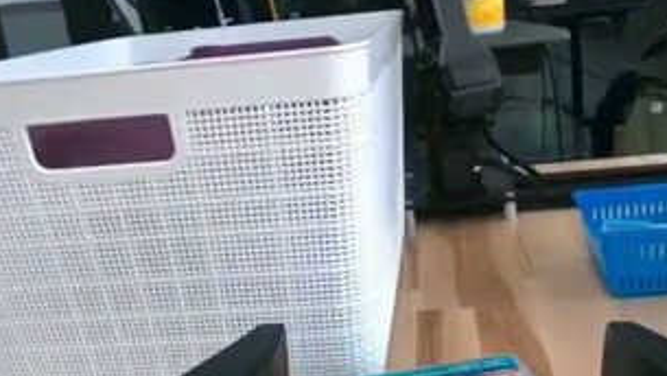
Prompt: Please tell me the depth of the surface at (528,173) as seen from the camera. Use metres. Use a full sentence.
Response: The picture puts the surface at (528,173) at a depth of 0.776 m.

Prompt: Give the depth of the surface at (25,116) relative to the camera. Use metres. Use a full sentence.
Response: From where the picture was taken, the surface at (25,116) is about 0.395 m away.

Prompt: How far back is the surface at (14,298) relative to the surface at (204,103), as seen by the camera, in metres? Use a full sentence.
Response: The camera's distance to the surface at (14,298) is greater than its distance to the surface at (204,103) by 0.060 m.

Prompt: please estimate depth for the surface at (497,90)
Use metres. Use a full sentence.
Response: The surface at (497,90) lies at roughly 0.731 m from the camera.

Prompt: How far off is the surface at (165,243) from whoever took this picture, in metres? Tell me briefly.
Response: The surface at (165,243) is at a depth of 0.410 m.

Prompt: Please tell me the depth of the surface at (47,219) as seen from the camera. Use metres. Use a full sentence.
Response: The camera is separated from the surface at (47,219) by 0.416 m.

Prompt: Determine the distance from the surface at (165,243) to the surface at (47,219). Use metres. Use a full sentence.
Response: The surface at (47,219) lies at a distance from the surface at (165,243) of about 0.068 m.

